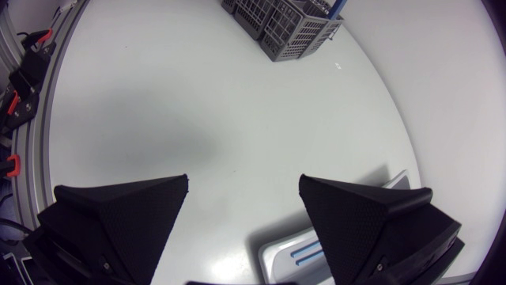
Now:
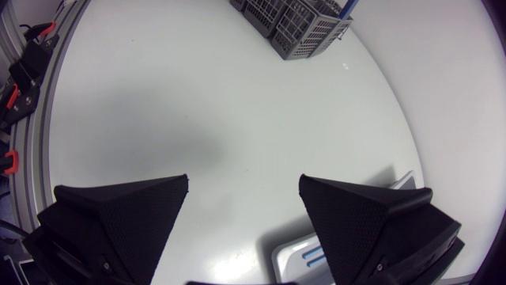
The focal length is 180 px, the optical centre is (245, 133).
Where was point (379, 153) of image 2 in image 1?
[371, 153]
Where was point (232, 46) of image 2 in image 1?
[221, 49]
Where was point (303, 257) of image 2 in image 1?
[292, 256]
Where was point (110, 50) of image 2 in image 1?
[105, 56]
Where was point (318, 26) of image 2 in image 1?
[305, 27]
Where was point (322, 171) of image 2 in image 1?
[311, 171]
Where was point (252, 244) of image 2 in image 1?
[241, 242]
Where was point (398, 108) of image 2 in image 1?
[393, 106]
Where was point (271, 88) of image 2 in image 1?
[260, 90]
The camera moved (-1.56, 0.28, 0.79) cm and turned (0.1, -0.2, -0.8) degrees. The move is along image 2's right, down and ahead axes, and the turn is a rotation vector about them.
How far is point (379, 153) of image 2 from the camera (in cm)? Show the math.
Same point in image 1: (371, 153)
Lens distortion: too large to triangulate
Estimated depth ≈ 31.1 cm
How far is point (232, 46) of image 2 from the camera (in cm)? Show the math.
Same point in image 1: (221, 49)
Lens distortion: too large to triangulate
Estimated depth ≈ 28.2 cm
